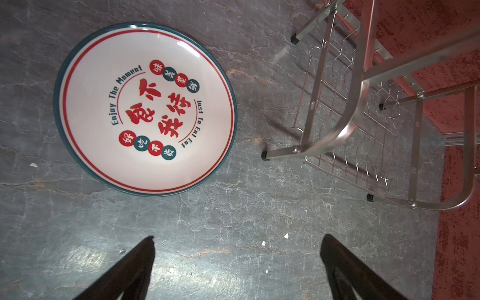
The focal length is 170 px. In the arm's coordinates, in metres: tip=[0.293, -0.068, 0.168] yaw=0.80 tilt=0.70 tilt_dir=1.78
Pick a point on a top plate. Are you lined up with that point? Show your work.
Top plate: at (145, 105)
Where the gripper would land if it went straight down: (191, 197)
Gap right in the image ≈ -0.060 m
Gap up in the image ≈ 0.112 m
Image right, in the arm's axes = (cos(yaw), sin(yaw)) = (cos(0.80), sin(0.80)) = (0.697, 0.717)
Image up, in the arm's axes = (-sin(yaw), cos(yaw)) = (-0.717, 0.697)
Move = gap right * image right + gap up * image up = -0.060 * (0.697, 0.717) + 0.112 * (-0.717, 0.697) = (-0.122, 0.035) m
New position = tip + move = (0.293, -0.068) + (-0.122, 0.035) = (0.171, -0.033) m
Length of the move = sqrt((-0.122)^2 + 0.035^2) = 0.127 m
Lined up (within 0.02 m)? 0.127 >= 0.02, so no
